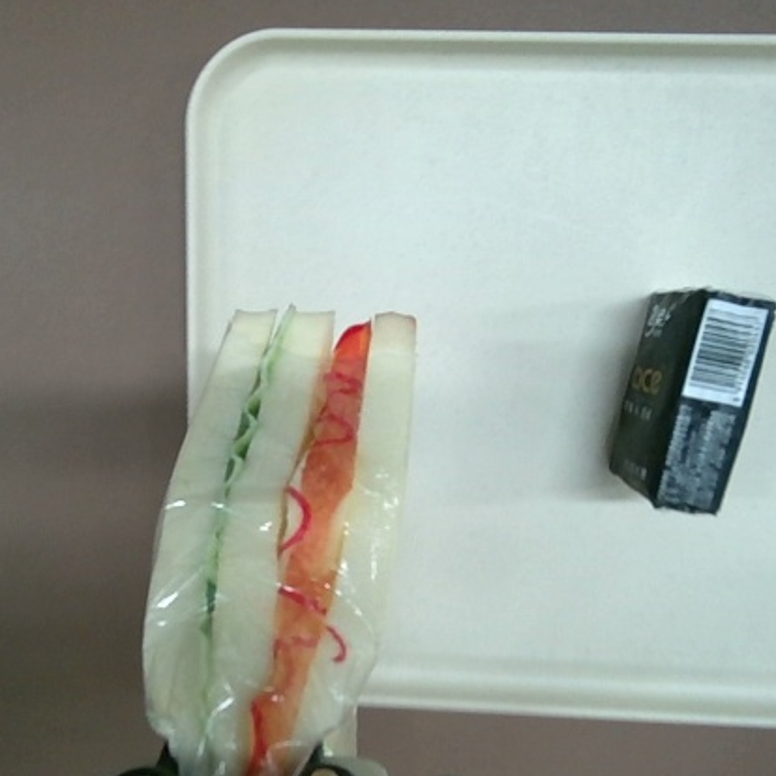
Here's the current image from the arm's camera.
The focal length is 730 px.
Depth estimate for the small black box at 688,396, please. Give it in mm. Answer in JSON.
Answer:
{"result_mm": 237}
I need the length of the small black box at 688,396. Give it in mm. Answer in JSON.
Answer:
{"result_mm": 72}
